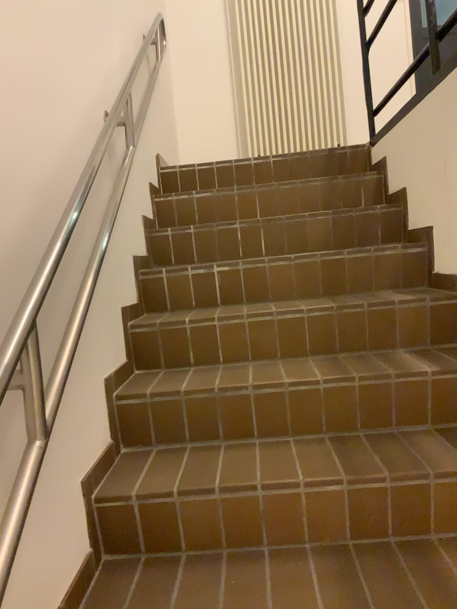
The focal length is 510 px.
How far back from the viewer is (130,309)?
1890 millimetres

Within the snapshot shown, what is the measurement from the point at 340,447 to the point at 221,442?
0.35 meters

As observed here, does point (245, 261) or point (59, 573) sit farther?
point (245, 261)

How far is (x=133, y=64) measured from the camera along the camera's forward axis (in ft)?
7.91

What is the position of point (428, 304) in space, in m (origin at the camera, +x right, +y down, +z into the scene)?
(0.70, 0.02, 1.76)

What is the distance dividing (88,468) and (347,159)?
2191 millimetres

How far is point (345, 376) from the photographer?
1528 mm

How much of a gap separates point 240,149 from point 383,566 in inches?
132

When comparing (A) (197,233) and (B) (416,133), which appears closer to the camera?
(B) (416,133)

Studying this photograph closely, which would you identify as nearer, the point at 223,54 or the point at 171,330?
the point at 171,330

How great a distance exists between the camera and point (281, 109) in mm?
3885

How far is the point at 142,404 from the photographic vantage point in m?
1.56

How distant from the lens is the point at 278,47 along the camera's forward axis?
3836 mm

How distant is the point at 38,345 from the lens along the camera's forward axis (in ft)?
3.31

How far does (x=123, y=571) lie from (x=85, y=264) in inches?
30.8

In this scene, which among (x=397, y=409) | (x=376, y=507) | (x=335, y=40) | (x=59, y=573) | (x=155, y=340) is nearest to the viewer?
(x=59, y=573)

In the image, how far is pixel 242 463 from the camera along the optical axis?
4.43ft

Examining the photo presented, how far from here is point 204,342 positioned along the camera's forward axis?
5.98ft

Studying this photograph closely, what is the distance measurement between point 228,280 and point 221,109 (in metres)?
2.41

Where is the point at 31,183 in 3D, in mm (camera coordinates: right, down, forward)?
(-427, -249, 1102)

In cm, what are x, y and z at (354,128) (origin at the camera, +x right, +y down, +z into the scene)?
(97, -129, 388)

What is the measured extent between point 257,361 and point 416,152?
41.8 inches

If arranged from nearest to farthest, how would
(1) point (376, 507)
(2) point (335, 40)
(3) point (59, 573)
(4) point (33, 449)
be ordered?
(4) point (33, 449)
(3) point (59, 573)
(1) point (376, 507)
(2) point (335, 40)
